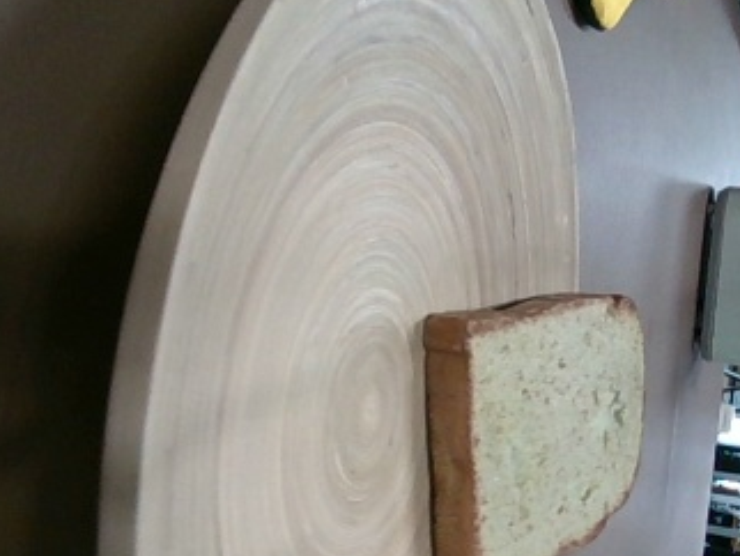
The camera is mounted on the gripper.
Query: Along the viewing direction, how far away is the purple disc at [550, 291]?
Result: No purple disc in view
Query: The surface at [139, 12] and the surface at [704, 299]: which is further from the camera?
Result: The surface at [704, 299]
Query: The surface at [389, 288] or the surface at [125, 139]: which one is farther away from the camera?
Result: The surface at [389, 288]
